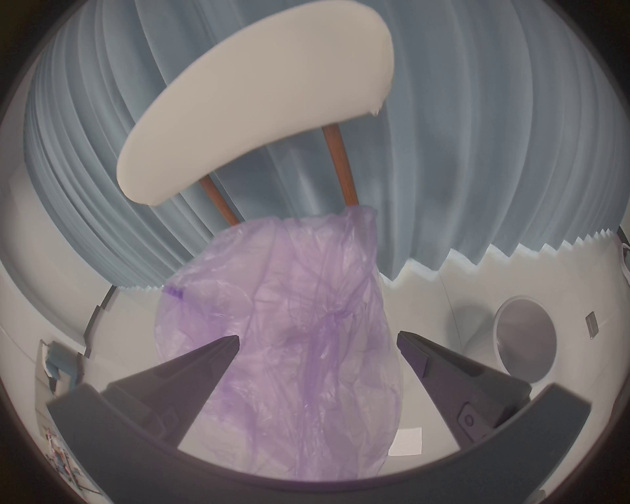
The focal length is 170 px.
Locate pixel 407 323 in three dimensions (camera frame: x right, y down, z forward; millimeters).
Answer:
(332, 254, 541)

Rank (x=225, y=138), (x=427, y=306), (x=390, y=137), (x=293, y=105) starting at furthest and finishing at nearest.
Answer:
(x=427, y=306) → (x=390, y=137) → (x=225, y=138) → (x=293, y=105)

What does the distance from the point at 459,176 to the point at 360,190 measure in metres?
0.260

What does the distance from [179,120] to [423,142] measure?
481 mm

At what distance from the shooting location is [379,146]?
31.4 centimetres

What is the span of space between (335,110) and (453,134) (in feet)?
1.074

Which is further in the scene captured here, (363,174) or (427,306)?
(427,306)

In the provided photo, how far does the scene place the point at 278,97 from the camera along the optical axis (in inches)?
5.27

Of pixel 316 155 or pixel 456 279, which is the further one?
pixel 456 279

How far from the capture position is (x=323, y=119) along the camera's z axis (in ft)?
0.503

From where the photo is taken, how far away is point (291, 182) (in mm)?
367

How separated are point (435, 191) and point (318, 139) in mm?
345

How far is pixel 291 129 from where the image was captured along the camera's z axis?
169mm

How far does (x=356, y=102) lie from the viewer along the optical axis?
0.425ft

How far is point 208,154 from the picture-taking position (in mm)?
191

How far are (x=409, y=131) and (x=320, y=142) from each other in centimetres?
19.8

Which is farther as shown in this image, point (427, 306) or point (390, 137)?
point (427, 306)

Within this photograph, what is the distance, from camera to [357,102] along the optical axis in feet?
0.428

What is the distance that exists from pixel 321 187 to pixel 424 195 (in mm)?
316

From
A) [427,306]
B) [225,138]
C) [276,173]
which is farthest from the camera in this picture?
[427,306]

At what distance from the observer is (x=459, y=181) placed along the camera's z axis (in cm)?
32.0

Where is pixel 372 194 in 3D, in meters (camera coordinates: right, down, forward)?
(0.155, -0.157, 0.433)

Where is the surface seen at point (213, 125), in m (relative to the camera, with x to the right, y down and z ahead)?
(-0.123, -0.155, 0.158)
